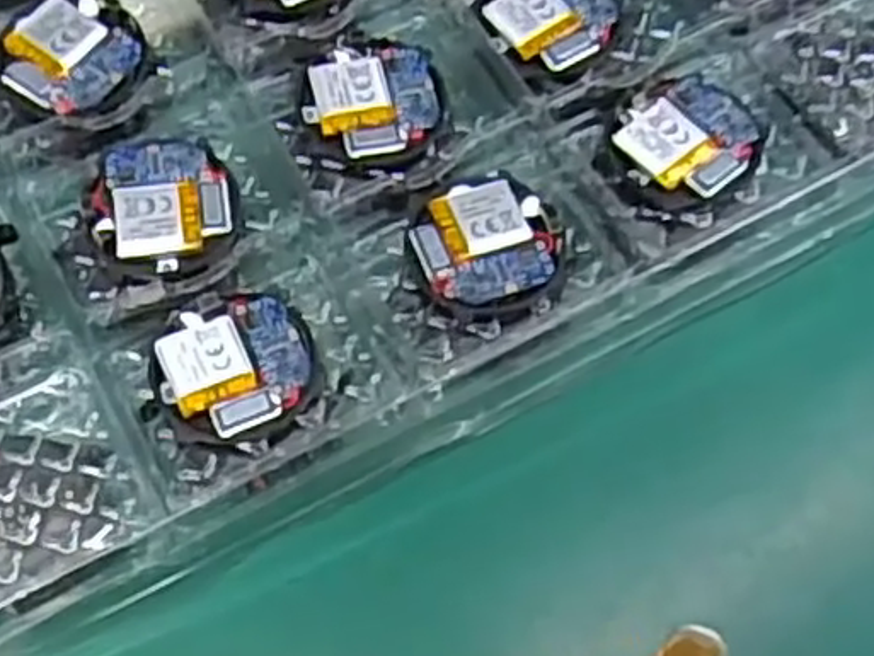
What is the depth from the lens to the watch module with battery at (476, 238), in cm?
30.4
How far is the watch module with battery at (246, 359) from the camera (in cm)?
29.1
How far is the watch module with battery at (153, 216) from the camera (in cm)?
30.7
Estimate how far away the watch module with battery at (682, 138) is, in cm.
31.5
